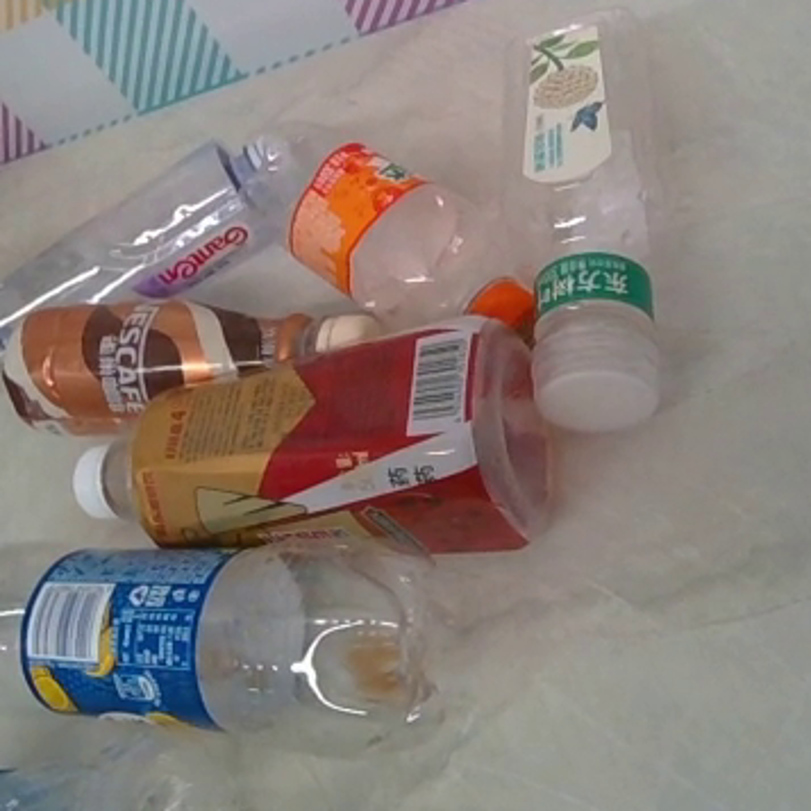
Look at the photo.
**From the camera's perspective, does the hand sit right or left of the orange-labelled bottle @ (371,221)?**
right

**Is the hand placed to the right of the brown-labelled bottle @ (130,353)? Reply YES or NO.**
YES

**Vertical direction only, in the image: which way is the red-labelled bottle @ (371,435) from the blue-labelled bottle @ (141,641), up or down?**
up

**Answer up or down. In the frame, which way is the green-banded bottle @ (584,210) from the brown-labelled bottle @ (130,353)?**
up

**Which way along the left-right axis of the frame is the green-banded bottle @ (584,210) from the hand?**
right

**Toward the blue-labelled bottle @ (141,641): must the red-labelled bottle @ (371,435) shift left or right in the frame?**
left

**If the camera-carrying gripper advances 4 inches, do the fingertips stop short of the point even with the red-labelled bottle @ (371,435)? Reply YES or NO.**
YES

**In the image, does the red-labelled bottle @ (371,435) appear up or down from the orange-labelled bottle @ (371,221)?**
down

